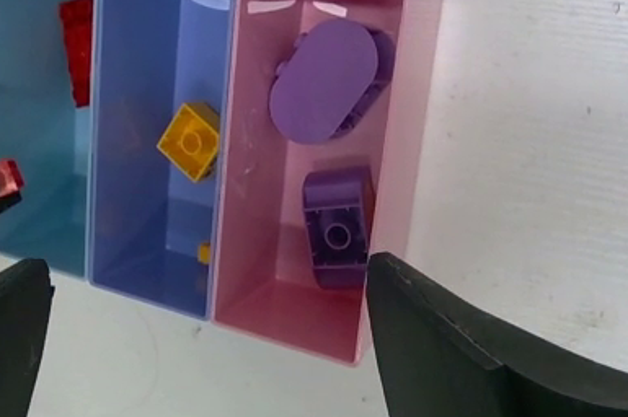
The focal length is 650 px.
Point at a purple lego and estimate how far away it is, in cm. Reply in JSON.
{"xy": [336, 196], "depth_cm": 31.7}
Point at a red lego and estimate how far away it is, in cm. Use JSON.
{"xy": [75, 13], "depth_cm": 37.6}
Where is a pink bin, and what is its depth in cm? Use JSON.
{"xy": [268, 295], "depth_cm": 34.0}
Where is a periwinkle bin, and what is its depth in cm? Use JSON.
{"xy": [163, 8], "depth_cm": 35.2}
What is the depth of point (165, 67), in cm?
36.4
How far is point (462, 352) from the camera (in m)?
0.09
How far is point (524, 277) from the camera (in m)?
0.31
